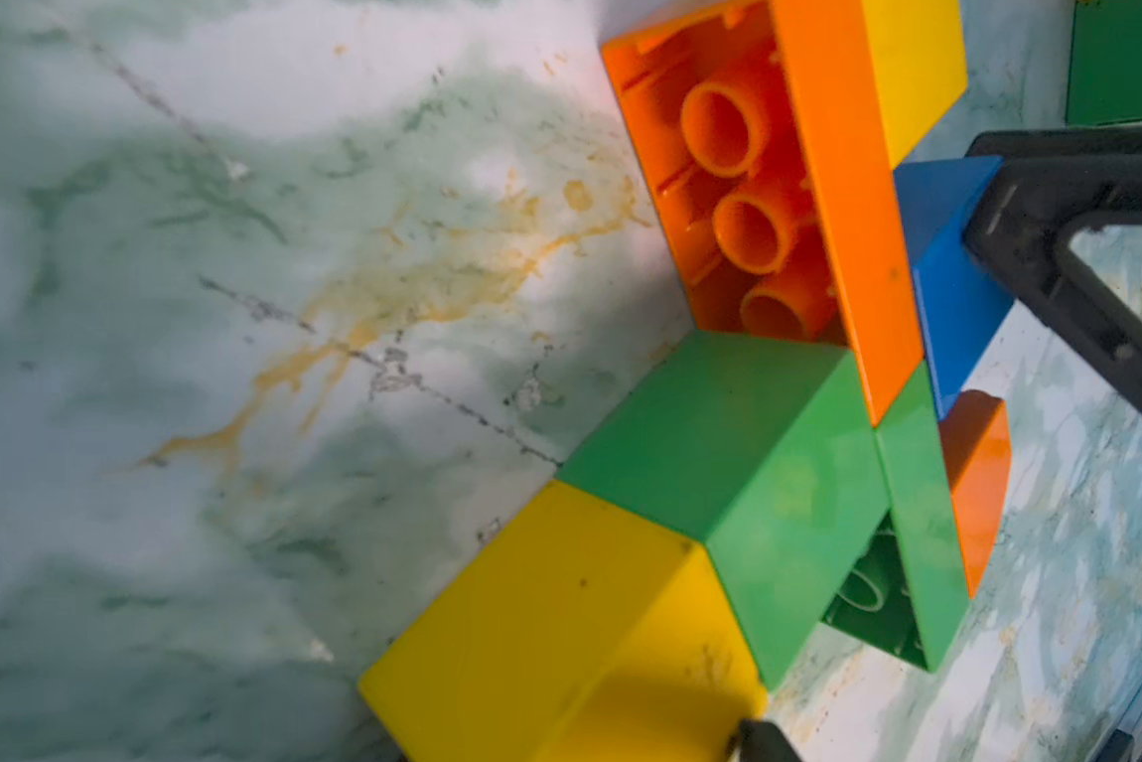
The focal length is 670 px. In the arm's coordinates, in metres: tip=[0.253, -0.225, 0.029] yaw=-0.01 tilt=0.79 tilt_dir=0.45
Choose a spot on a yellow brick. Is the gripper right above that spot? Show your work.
Yellow brick: pixel (527, 648)
Where the gripper would land: (582, 758)
Gap right in the image ≈ -0.011 m
Gap up in the image ≈ 0.021 m
Image right, in the arm's axes = (cos(yaw), sin(yaw)) = (cos(-0.01), sin(-0.01)) = (1.000, -0.010)
Image up, in the arm's axes = (-sin(yaw), cos(yaw)) = (0.010, 1.000)
Move = gap right × image right + gap up × image up = -0.011 × (1.000, -0.010) + 0.021 × (0.010, 1.000) = (-0.011, 0.021) m
Target = tip + move = (0.253, -0.225) + (-0.011, 0.021) = (0.242, -0.204) m
Length of the move = √((-0.011)² + 0.021²) = 0.024 m
Lined up (within 0.02 m)? 0.024 ≥ 0.02, so no
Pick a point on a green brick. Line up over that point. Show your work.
Green brick: pixel (733, 461)
Where the gripper would land: (582, 758)
Gap right in the image ≈ 0.018 m
Gap up in the image ≈ 0.039 m
Image right, in the arm's axes = (cos(yaw), sin(yaw)) = (cos(-0.01), sin(-0.01)) = (1.000, -0.010)
Image up, in the arm's axes = (-sin(yaw), cos(yaw)) = (0.010, 1.000)
Move = gap right × image right + gap up × image up = 0.018 × (1.000, -0.010) + 0.039 × (0.010, 1.000) = (0.018, 0.039) m
Target = tip + move = (0.253, -0.225) + (0.018, 0.039) = (0.271, -0.186) m
Length of the move = √(0.018² + 0.039²) = 0.043 m
Lined up before the move (within 0.02 m)? 0.043 ≥ 0.02, so no
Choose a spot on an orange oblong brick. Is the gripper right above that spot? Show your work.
Orange oblong brick: pixel (837, 162)
Where the gripper would land: (582, 758)
Gap right in the image ≈ 0.032 m
Gap up in the image ≈ 0.077 m
Image right, in the arm's axes = (cos(yaw), sin(yaw)) = (cos(-0.01), sin(-0.01)) = (1.000, -0.010)
Image up, in the arm's axes = (-sin(yaw), cos(yaw)) = (0.010, 1.000)
Move = gap right × image right + gap up × image up = 0.032 × (1.000, -0.010) + 0.077 × (0.010, 1.000) = (0.033, 0.077) m
Target = tip + move = (0.253, -0.225) + (0.033, 0.077) = (0.286, -0.148) m
Length of the move = √(0.033² + 0.077²) = 0.084 m
Lined up (within 0.02 m)? 0.084 ≥ 0.02, so no
